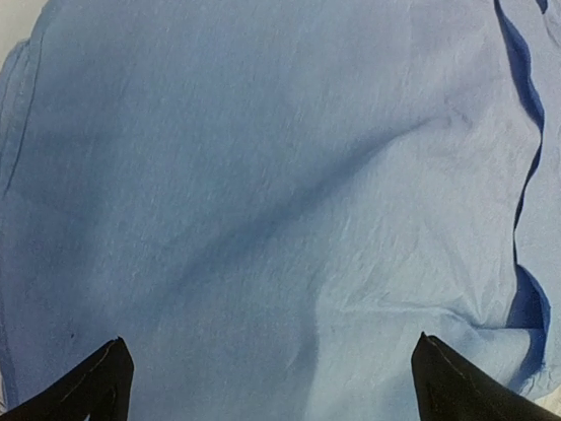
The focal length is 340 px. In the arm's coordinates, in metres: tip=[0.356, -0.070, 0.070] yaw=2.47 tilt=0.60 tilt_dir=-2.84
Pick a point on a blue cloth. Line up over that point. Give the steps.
Blue cloth: pixel (279, 157)
Going straight down, the gripper lands at: (223, 307)
Gap right in the picture: about 0.029 m
Gap up in the picture: about 0.071 m
Picture right, in the arm's axes = (cos(yaw), sin(yaw)) = (cos(2.47), sin(2.47)) = (-0.783, 0.622)
Picture up, in the arm's axes = (-sin(yaw), cos(yaw)) = (-0.622, -0.783)
Move = gap right * picture right + gap up * picture up = 0.029 * (-0.783, 0.622) + 0.071 * (-0.622, -0.783) = (-0.067, -0.038) m
Target = tip + move = (0.356, -0.070) + (-0.067, -0.038) = (0.289, -0.108) m
Distance to move = sqrt((-0.067)^2 + (-0.038)^2) = 0.077 m
Lined up to begin with (within 0.02 m)? 0.077 >= 0.02, so no
